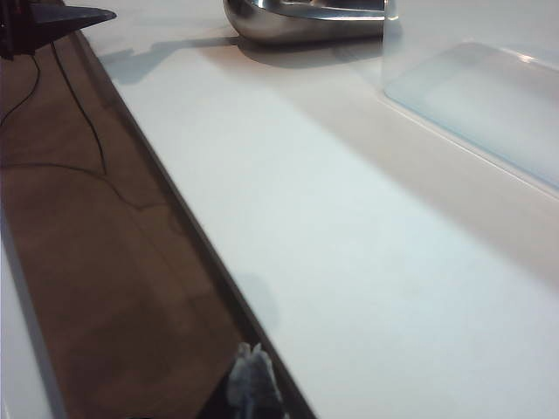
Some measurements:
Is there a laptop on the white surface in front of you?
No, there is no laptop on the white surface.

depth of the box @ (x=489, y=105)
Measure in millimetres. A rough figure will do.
287 mm

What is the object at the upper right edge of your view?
It is a clear, see-through container that looks like a plastic box or bin.

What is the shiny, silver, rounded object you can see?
It looks like a metal bowl or dish, only partly in view.

